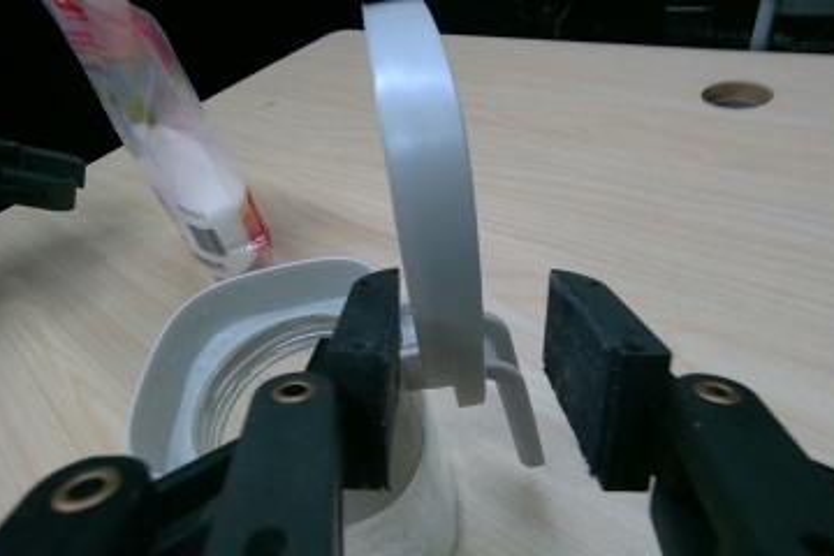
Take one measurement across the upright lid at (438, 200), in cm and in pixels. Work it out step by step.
Physical size ≈ 1.2 cm
Endpoints: (395, 208), (472, 195)
Size in pixels = √((472 − 395)² + (208 − 195)²) = 78 px
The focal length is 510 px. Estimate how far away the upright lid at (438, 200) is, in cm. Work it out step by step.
Depth = focal length × physical size ÷ size in pixels = 510 × 1.2 ÷ 78 = 7.8 cm
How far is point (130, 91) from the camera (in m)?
0.253
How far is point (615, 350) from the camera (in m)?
0.072
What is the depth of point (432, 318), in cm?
7.5
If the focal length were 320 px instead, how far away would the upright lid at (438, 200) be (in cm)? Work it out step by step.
Depth = focal length × physical size ÷ size in pixels = 320 × 1.2 ÷ 78 = 4.9 cm
